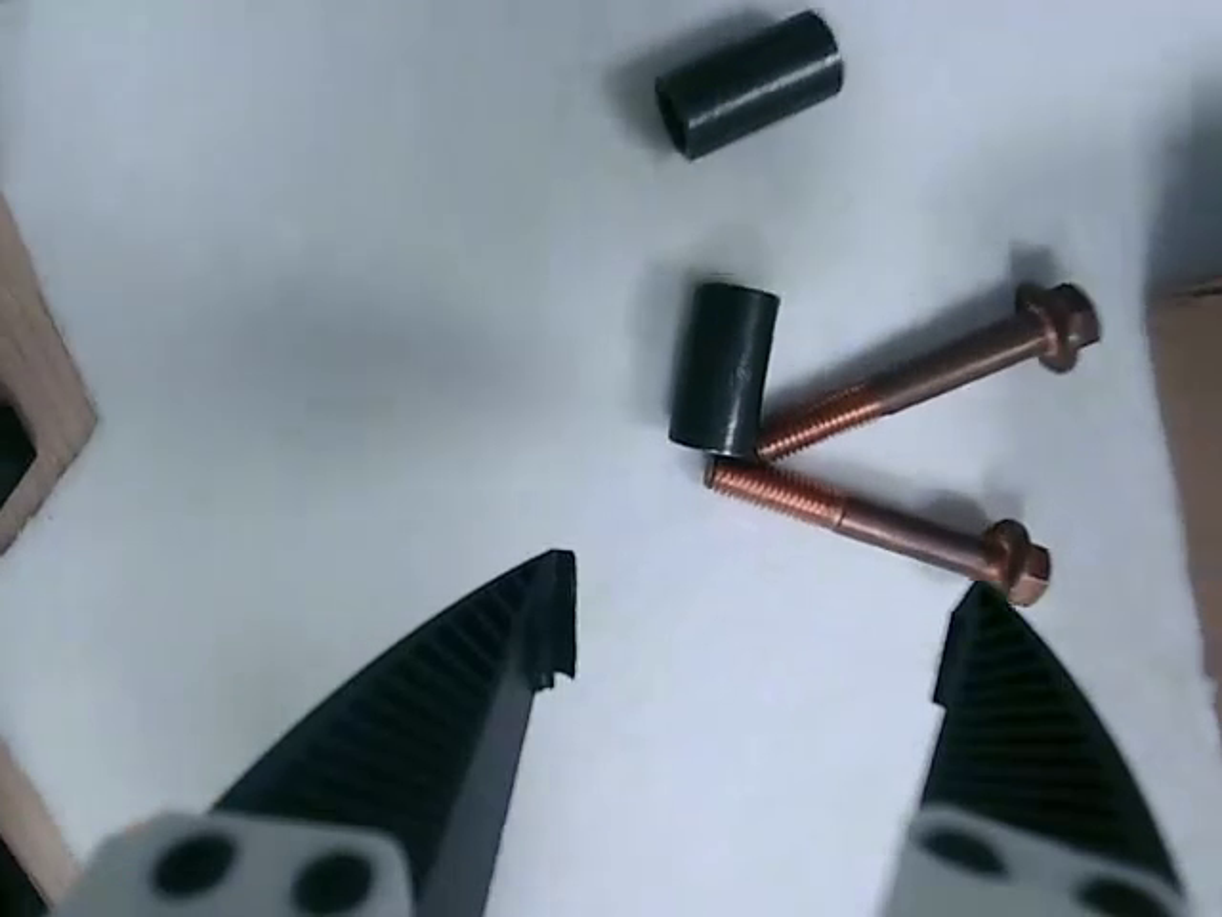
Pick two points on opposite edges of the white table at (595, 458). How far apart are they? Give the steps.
True span: about 23.3 cm
Edges: (81, 458), (1167, 458)
Span in pixels = 1167 - 81 = 1086 px
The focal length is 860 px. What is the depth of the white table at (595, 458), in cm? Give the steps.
Depth = focal length * true span / span in pixels = 860 * 23.3 / 1086 = 18.5 cm
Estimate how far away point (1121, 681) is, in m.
0.20
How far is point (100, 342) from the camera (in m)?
0.17
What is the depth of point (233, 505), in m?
0.18
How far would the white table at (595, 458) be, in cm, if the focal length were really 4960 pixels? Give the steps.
Depth = focal length * true span / span in pixels = 4960 * 23.3 / 1086 = 106.4 cm
